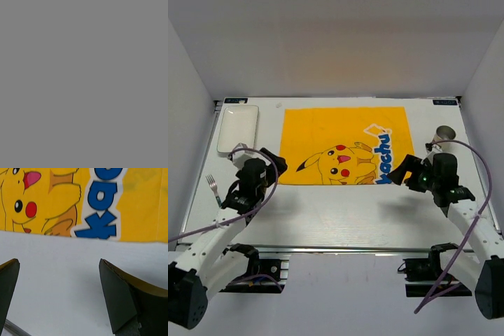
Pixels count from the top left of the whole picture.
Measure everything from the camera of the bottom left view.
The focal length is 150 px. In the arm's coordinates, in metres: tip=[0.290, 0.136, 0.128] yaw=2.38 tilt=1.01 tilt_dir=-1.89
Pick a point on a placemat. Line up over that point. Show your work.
Placemat: at (57, 189)
Where the gripper would land: (102, 255)
Error right in the picture ~ -0.087 m
Error up in the picture ~ 0.120 m
Picture right, in the arm's axes = (cos(yaw), sin(yaw)) = (cos(2.38), sin(2.38)) = (-0.724, 0.690)
Picture up, in the arm's axes = (-sin(yaw), cos(yaw)) = (-0.690, -0.724)
Move = error right * picture right + error up * picture up = -0.087 * (-0.724, 0.690) + 0.120 * (-0.690, -0.724) = (-0.020, -0.147) m
New position = tip + move = (0.290, 0.136) + (-0.020, -0.147) = (0.270, -0.011) m
Length of the move = sqrt((-0.020)**2 + (-0.147)**2) = 0.148 m
Lined up before the move (within 0.02 m)? 0.148 >= 0.02, so no
